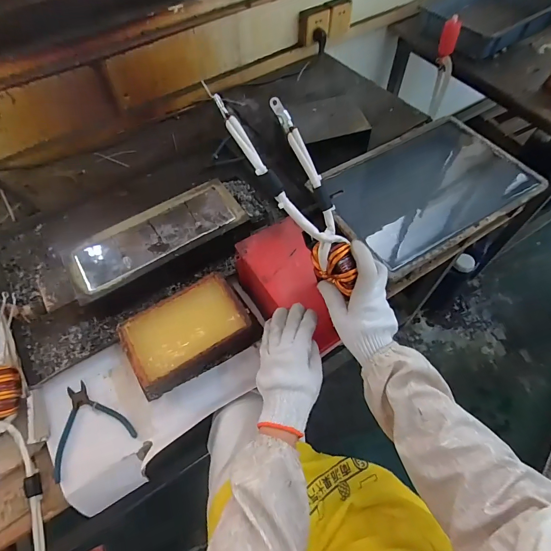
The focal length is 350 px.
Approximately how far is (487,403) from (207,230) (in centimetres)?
129.8

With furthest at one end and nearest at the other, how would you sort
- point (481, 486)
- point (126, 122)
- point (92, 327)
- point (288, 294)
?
point (126, 122), point (92, 327), point (288, 294), point (481, 486)

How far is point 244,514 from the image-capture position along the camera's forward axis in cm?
36.8

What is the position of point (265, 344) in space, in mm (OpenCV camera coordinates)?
(-15, 101, 510)

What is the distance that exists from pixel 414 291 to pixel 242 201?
34.21 inches

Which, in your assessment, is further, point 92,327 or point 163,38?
point 163,38

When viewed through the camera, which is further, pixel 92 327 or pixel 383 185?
pixel 383 185

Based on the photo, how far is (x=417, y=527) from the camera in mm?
462

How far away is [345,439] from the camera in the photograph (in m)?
1.096

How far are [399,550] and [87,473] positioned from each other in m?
0.462

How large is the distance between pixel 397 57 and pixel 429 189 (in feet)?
2.345

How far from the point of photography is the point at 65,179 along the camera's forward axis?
893 millimetres

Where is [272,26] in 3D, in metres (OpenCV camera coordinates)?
(-0.009, -0.765, 1.067)

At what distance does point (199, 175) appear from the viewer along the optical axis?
85.4cm

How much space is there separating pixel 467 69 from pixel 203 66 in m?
0.843

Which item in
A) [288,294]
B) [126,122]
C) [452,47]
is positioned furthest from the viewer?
[452,47]

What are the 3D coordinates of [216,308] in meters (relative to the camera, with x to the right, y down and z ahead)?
(-0.104, 0.058, 0.605)

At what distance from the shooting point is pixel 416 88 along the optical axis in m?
1.706

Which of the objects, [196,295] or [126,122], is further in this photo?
[126,122]

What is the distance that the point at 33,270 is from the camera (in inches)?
29.19

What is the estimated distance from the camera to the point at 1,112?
83.3cm

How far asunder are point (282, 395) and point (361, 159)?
23.20 inches

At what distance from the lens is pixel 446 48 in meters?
1.157
